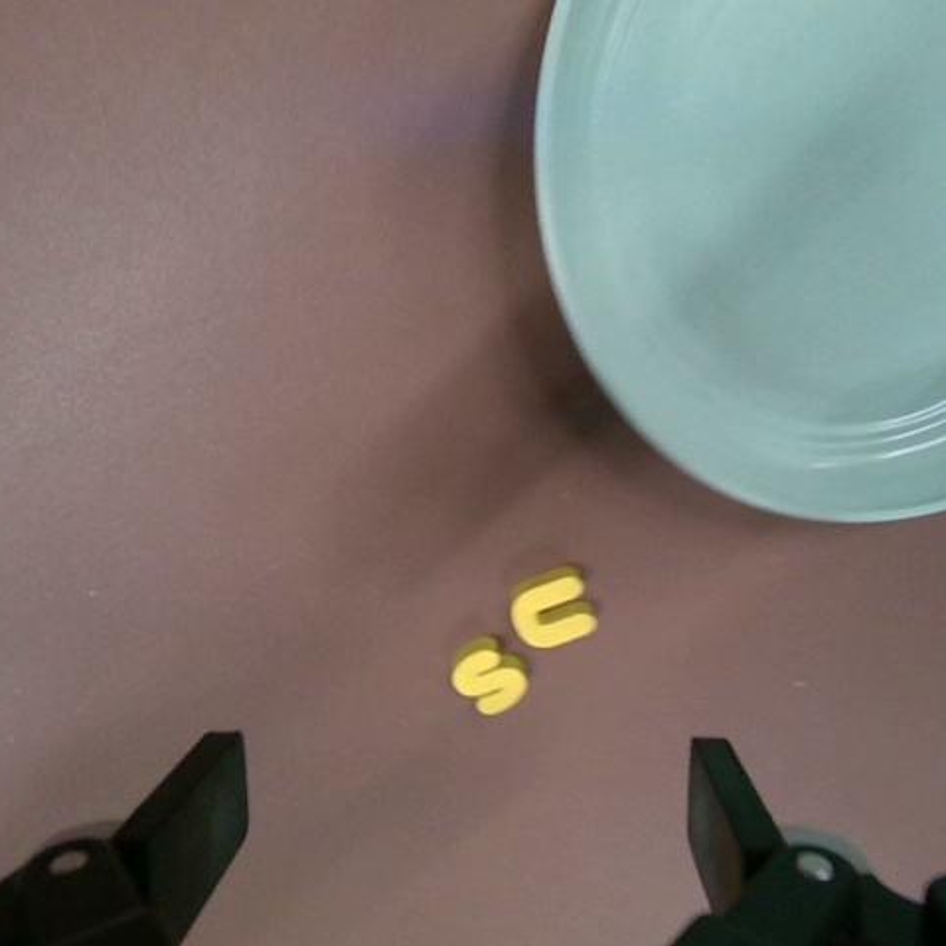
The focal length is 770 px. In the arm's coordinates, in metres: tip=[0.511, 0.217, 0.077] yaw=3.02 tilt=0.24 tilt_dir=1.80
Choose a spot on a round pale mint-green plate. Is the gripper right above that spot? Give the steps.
Round pale mint-green plate: pixel (850, 255)
Going straight down, the gripper lands at: (464, 575)
Gap right in the picture: about 0.112 m
Gap up in the picture: about 0.097 m
Picture right, in the arm's axes = (cos(yaw), sin(yaw)) = (cos(3.02), sin(3.02)) = (-0.993, 0.121)
Picture up, in the arm's axes = (-sin(yaw), cos(yaw)) = (-0.121, -0.993)
Move = gap right * picture right + gap up * picture up = 0.112 * (-0.993, 0.121) + 0.097 * (-0.121, -0.993) = (-0.123, -0.083) m
New position = tip + move = (0.511, 0.217) + (-0.123, -0.083) = (0.388, 0.134) m
Length of the move = sqrt((-0.123)^2 + (-0.083)^2) = 0.148 m
Lined up (within 0.02 m)? 0.148 >= 0.02, so no
